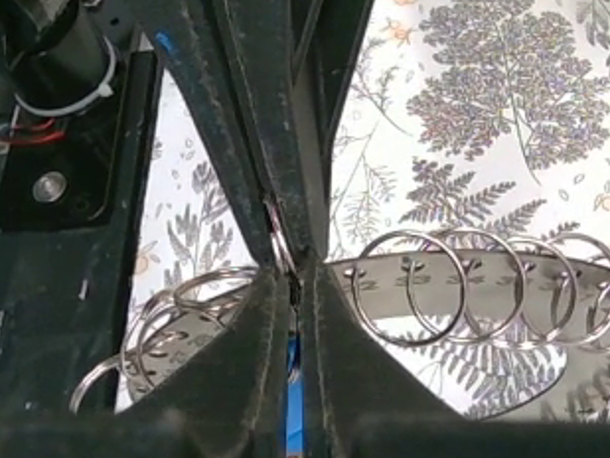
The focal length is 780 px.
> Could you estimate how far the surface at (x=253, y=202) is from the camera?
149 millimetres.
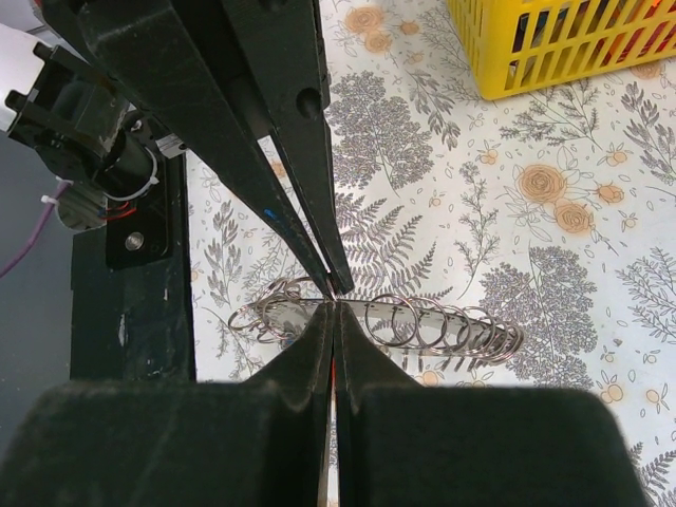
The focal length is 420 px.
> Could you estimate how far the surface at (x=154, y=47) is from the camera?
96 millimetres.
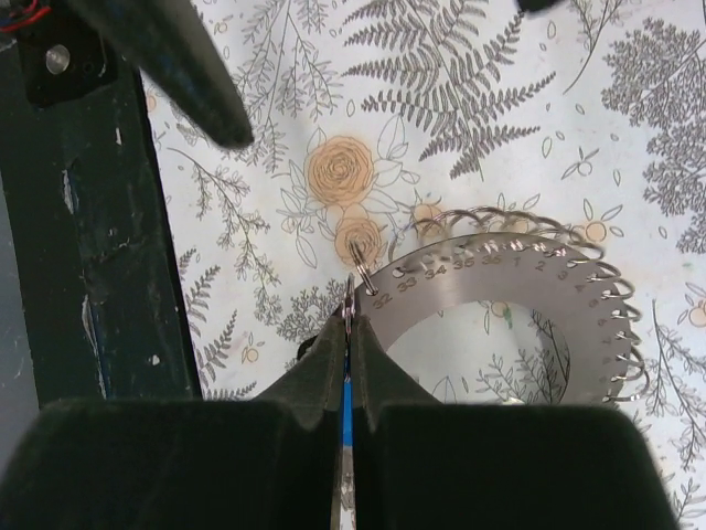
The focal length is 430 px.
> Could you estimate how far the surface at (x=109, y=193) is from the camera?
285 millimetres.
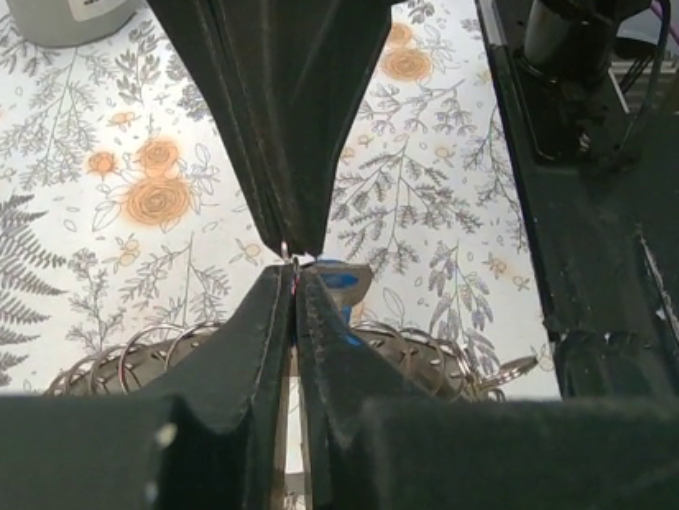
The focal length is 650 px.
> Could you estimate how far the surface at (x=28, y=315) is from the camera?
366 millimetres.
